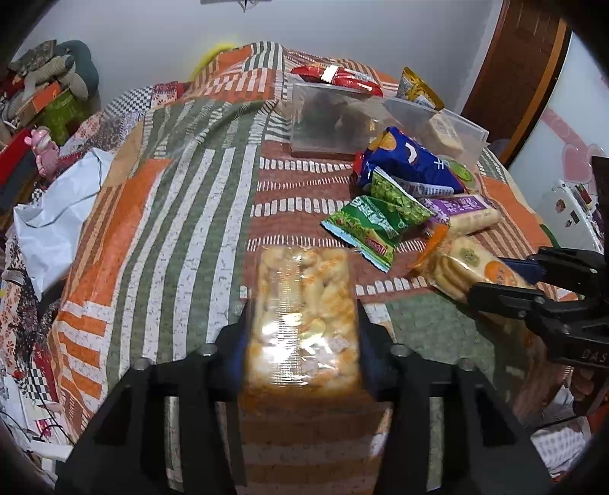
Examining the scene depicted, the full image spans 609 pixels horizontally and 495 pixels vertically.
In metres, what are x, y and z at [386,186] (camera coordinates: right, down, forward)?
(0.063, -0.046, 0.168)

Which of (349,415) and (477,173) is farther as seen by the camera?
(477,173)

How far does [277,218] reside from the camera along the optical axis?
17.4cm

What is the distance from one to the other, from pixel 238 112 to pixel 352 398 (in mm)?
317

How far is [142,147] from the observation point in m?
0.26

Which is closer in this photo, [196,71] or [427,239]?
[427,239]

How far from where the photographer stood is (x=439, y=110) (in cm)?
19.7

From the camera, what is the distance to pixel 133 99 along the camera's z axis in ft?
1.91

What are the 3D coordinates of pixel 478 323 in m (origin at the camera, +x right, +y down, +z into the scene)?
(0.115, 0.052, 0.118)

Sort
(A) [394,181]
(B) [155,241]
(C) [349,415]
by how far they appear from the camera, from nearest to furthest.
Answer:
(C) [349,415]
(B) [155,241]
(A) [394,181]

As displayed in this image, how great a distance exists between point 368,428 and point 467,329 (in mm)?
88

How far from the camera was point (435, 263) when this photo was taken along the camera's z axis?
0.439 ft

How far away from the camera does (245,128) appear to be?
0.25 m

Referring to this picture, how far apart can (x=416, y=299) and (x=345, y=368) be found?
7.8 cm

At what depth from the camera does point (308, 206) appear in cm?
18.4

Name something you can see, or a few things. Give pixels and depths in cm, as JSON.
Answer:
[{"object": "patchwork cloth", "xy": [183, 213], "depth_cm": 17.6}, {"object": "yellow bag", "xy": [417, 90], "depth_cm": 20.0}, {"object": "red bag", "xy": [339, 78], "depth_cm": 18.5}]

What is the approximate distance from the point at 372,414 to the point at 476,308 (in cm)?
8.9

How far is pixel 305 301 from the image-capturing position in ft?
0.32
